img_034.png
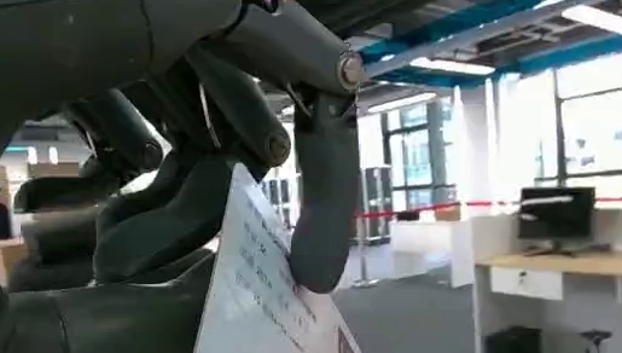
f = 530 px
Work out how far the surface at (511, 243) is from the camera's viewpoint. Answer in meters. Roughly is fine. 3.0
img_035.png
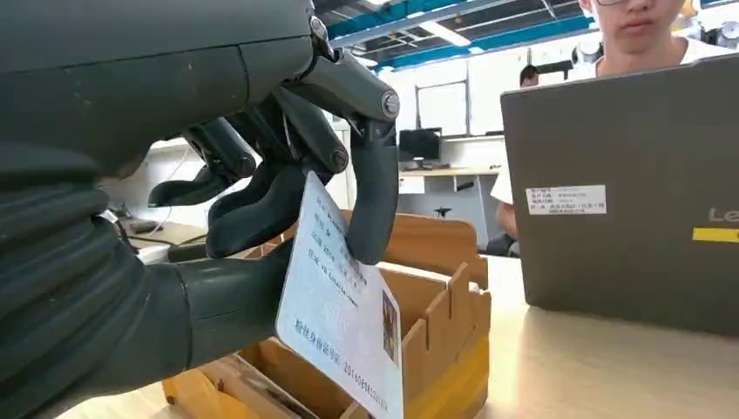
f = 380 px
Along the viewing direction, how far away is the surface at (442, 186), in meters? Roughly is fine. 3.3
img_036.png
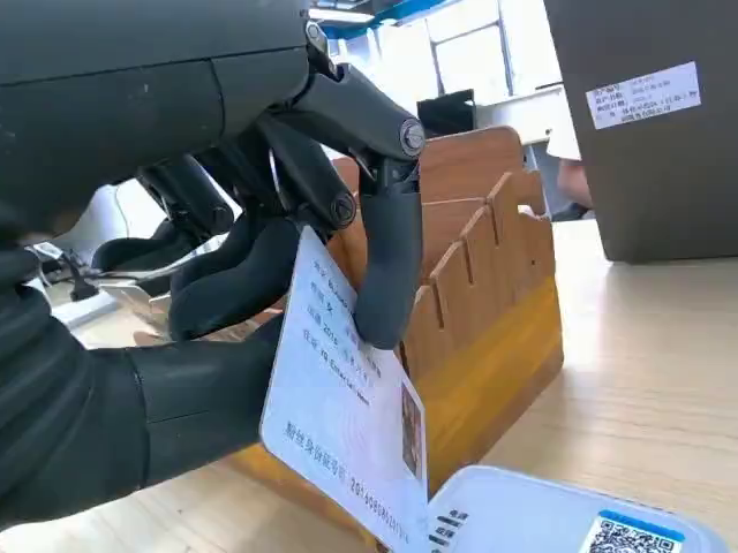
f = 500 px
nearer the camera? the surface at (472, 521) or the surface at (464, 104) surface at (472, 521)
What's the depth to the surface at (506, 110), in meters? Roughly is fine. 3.2
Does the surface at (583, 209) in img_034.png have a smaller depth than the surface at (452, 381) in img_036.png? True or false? False
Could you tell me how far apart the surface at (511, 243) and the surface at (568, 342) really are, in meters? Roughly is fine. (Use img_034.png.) 0.6
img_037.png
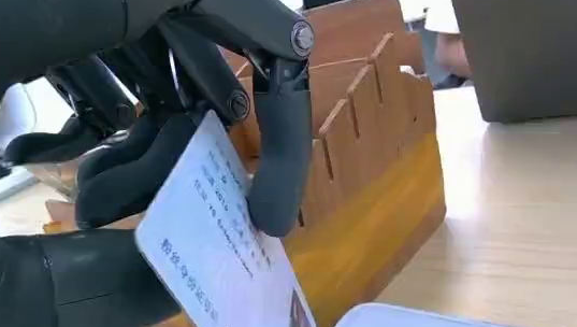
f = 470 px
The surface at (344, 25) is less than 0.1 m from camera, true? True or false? False
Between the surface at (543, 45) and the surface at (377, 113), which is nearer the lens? surface at (377, 113)
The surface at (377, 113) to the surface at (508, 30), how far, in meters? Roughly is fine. 0.2
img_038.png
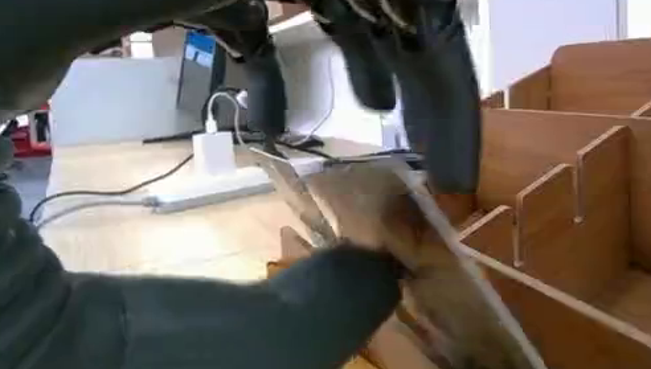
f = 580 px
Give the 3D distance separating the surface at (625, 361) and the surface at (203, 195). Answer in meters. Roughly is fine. 0.6
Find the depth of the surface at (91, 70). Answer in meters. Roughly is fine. 1.7
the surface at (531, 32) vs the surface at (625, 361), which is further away surface at (531, 32)
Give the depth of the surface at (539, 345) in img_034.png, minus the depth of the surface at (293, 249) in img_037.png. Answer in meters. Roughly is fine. 2.8
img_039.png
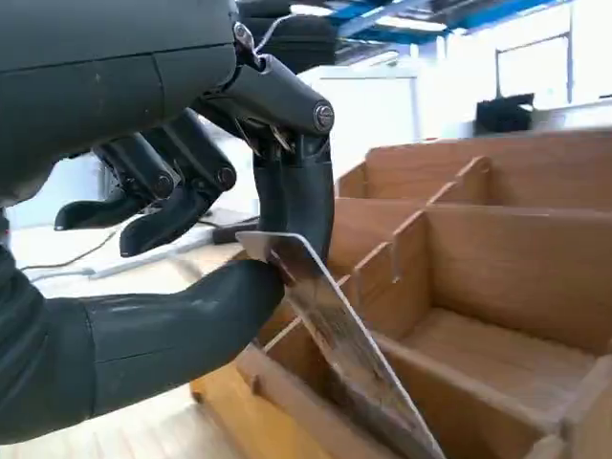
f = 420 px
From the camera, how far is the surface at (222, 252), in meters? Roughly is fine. 0.7
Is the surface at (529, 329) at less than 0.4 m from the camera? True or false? True
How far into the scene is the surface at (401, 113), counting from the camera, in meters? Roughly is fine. 0.6
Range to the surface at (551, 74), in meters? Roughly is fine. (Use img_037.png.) 0.4
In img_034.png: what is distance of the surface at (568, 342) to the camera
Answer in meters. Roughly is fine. 2.8
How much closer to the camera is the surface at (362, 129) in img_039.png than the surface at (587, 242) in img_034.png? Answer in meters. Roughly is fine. 2.2
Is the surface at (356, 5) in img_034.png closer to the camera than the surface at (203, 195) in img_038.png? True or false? False
